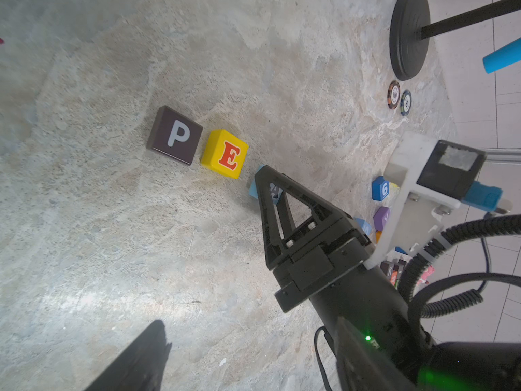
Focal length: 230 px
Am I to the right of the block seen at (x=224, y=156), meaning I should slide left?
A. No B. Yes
B
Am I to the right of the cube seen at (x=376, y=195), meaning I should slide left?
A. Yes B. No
B
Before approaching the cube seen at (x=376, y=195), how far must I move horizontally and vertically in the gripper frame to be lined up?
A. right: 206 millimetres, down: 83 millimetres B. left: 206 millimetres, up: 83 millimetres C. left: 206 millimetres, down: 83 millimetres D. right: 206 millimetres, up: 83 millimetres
A
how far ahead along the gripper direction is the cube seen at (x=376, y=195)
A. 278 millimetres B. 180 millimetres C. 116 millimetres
A
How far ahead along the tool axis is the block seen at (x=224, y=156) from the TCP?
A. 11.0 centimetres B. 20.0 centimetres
A
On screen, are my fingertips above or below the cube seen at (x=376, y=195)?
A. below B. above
A
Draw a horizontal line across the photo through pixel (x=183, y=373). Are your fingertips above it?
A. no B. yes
B
